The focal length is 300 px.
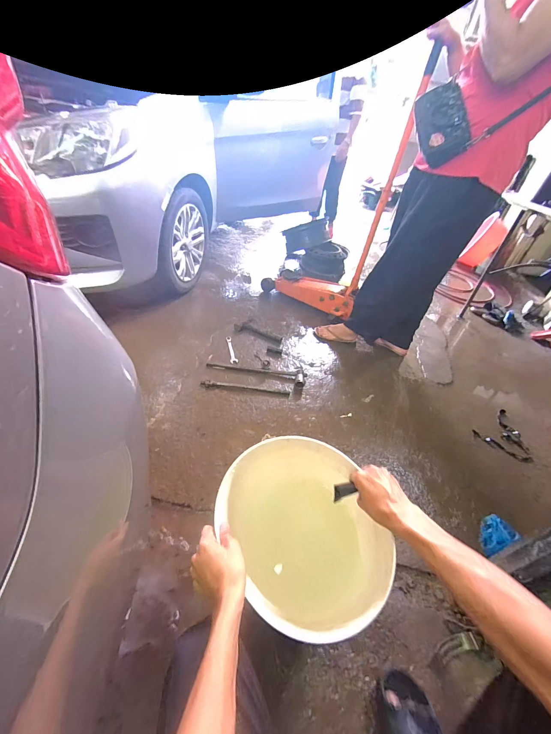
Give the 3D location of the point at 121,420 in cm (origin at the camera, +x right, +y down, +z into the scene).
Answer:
(-14.0, 4.9, 27.3)

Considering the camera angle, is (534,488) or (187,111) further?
(187,111)

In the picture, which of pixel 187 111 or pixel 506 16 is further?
pixel 187 111

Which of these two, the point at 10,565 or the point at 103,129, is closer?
the point at 10,565

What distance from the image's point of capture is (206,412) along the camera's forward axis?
1131 mm

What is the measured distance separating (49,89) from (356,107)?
189.6 centimetres

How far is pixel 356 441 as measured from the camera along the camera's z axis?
3.652ft

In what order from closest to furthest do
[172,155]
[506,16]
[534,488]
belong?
[506,16] → [534,488] → [172,155]

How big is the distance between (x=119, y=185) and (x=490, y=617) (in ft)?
5.043

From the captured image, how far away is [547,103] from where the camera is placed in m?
0.804

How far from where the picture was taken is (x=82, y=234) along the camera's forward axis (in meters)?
1.147

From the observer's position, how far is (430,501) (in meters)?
0.954

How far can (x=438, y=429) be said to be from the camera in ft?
4.133

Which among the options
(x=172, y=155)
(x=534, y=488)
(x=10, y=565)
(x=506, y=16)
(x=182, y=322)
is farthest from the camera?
(x=182, y=322)

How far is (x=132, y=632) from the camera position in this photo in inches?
24.78

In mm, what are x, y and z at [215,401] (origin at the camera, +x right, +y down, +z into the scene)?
(-235, 135, 1172)

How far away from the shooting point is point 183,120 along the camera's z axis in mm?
1324

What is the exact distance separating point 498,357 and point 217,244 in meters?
2.049

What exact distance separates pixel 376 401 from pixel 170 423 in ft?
2.723

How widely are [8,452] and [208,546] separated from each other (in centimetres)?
41.8

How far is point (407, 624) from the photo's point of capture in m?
0.702

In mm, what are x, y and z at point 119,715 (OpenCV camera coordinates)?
(-289, 649, 558)

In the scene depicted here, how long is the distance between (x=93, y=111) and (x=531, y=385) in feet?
7.472
